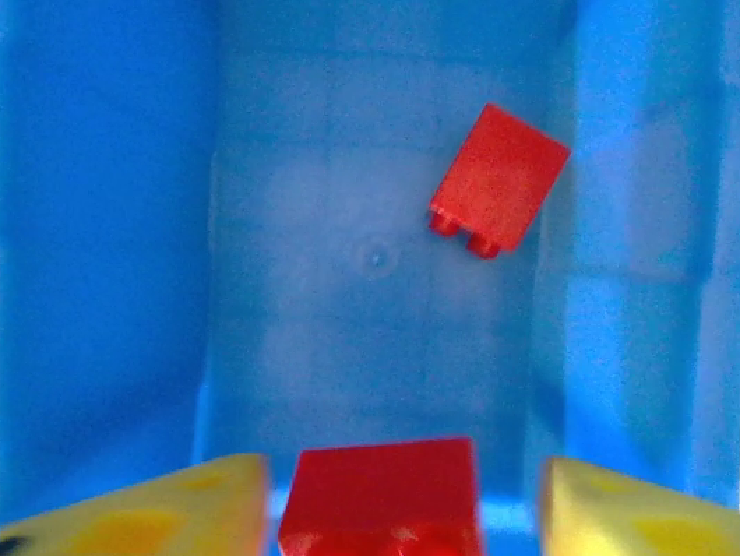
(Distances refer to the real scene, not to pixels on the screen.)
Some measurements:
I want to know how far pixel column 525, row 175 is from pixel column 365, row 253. ~6.8 centimetres
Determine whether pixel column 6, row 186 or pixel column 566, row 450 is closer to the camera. Pixel column 6, row 186
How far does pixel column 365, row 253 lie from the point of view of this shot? ~21.0 centimetres
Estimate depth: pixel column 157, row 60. ~16.2 centimetres
